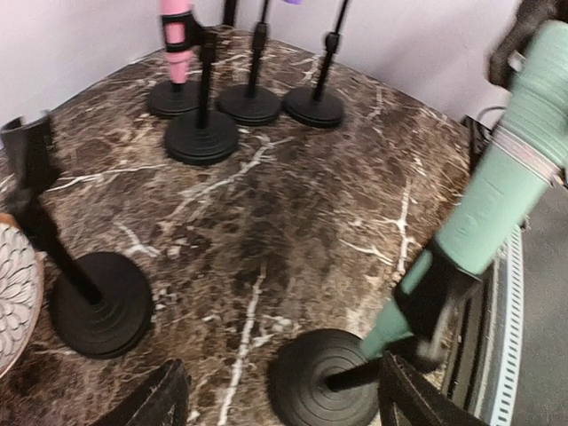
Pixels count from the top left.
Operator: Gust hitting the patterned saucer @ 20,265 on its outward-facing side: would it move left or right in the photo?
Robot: right
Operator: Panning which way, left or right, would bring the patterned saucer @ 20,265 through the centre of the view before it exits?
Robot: left
